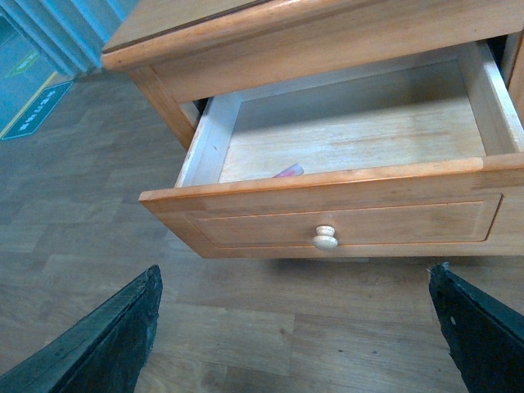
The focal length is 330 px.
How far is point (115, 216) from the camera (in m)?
0.993
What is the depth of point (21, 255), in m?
1.049
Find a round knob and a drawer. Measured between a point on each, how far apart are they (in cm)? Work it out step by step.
Round knob: pixel (324, 241), depth ≈ 31.3 cm
Drawer: pixel (406, 145), depth ≈ 39.4 cm
Offset across the image ≈ 15.7 cm
Depth offset = 39.4 - 31.3 = 8.1 cm
Total distance = √(offset across the image² + depth offset²) = √(15.7² + 8.1²) = 17.7 cm
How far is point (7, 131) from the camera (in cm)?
171.8
